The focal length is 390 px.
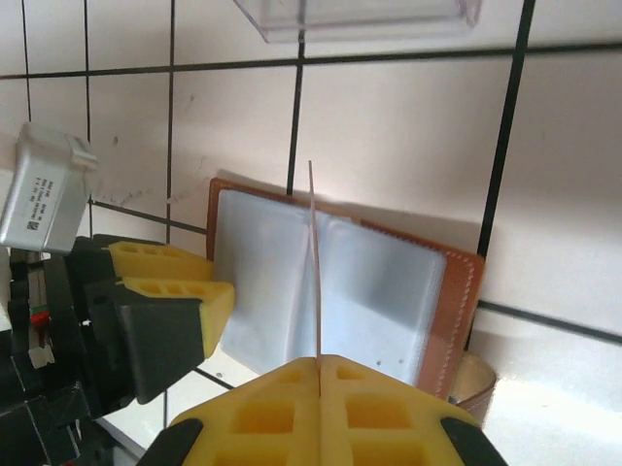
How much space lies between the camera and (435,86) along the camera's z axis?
0.527 ft

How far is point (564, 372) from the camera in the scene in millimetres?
148

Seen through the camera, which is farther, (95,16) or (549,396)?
(95,16)

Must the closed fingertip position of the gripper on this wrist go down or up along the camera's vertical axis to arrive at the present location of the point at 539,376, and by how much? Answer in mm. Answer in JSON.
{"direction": "down", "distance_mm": 22}

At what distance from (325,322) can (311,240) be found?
0.04m

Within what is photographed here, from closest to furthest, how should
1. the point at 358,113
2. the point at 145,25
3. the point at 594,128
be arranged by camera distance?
the point at 594,128 → the point at 358,113 → the point at 145,25

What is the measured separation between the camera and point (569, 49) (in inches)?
5.31

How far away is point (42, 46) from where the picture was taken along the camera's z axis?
1.066ft

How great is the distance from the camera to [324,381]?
7.6 cm

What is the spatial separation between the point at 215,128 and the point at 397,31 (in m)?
0.12

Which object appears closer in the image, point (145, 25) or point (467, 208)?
point (467, 208)

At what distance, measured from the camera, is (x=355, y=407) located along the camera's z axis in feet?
0.23

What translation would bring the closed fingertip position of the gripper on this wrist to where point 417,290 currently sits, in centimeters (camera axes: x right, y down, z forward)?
(4.5, -1.1, 7.6)

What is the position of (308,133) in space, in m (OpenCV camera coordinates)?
(-0.001, -0.053, 0.196)

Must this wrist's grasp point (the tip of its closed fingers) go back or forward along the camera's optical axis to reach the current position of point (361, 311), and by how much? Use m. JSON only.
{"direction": "forward", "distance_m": 0.091}

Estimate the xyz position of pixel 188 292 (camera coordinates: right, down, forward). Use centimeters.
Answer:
(-6.1, 2.8, 19.0)

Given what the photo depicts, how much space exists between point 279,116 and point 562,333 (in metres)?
0.16

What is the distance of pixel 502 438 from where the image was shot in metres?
0.16

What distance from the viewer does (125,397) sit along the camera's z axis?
0.596 feet

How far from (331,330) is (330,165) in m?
0.08

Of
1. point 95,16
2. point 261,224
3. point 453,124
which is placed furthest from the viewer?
point 95,16

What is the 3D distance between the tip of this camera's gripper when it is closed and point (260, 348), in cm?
13.4

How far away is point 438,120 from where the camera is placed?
16.2cm

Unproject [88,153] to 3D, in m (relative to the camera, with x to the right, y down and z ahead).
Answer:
(-0.086, -0.032, 0.147)

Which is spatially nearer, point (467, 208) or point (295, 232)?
point (467, 208)

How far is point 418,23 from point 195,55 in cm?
13.7

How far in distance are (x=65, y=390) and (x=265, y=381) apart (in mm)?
116
